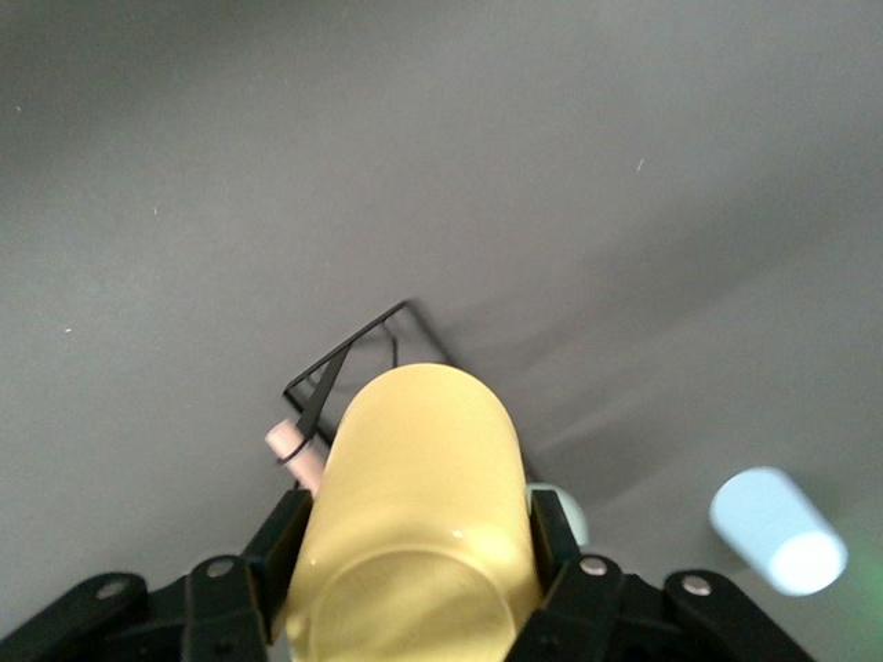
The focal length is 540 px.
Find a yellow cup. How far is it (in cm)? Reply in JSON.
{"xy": [415, 571], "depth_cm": 11.4}
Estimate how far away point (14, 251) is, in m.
0.409
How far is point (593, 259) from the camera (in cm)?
42.5
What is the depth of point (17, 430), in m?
0.451
